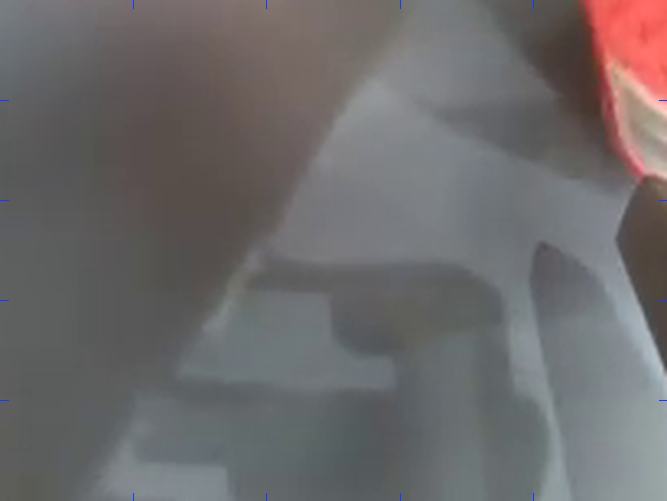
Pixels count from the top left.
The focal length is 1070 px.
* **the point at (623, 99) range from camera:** 152 millimetres
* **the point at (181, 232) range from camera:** 206 millimetres
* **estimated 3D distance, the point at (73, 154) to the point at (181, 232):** 33 millimetres
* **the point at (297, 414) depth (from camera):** 188 millimetres
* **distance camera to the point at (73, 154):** 220 millimetres
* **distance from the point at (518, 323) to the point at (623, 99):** 46 millimetres
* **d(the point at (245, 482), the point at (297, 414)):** 15 millimetres
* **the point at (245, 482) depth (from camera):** 187 millimetres
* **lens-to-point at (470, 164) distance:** 196 millimetres
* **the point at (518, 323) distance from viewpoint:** 184 millimetres
